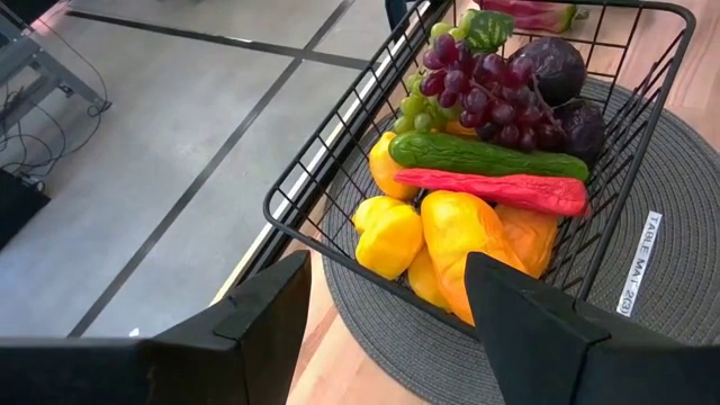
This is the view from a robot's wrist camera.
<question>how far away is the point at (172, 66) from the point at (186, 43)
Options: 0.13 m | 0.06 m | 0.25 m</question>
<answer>0.25 m</answer>
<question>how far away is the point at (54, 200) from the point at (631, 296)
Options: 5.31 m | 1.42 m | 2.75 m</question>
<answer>2.75 m</answer>
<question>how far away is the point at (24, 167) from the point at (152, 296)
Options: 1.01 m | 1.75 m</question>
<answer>1.75 m</answer>
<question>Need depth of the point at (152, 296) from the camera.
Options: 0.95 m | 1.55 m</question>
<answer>1.55 m</answer>
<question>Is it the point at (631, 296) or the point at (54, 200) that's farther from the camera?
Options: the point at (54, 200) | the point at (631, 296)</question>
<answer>the point at (54, 200)</answer>
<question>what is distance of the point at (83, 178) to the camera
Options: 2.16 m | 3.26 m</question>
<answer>2.16 m</answer>
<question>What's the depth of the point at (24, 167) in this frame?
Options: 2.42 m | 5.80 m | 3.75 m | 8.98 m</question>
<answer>2.42 m</answer>
